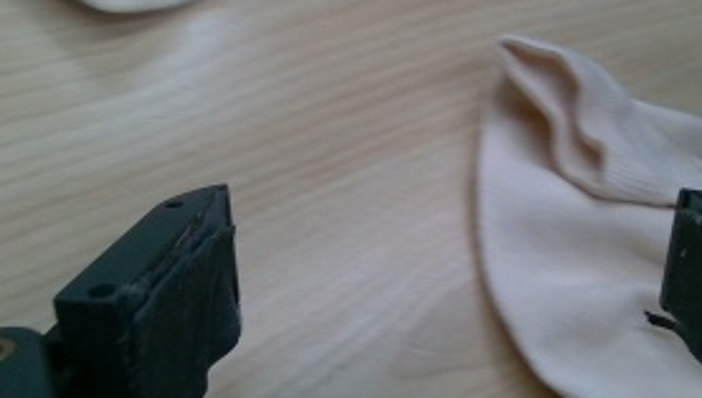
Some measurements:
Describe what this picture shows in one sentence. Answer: Two dark gripper fingers are spread apart above a light wood-grain surface, with a pale pinkish, sock-like piece of fabric on the right and the edge of another pale item at the top left.
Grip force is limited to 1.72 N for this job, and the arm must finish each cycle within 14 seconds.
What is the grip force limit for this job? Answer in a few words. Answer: 1.72 N
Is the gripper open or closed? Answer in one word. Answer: Open
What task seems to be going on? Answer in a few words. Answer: Picking up a pale sock-like garment
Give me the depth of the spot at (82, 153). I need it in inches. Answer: 5.9
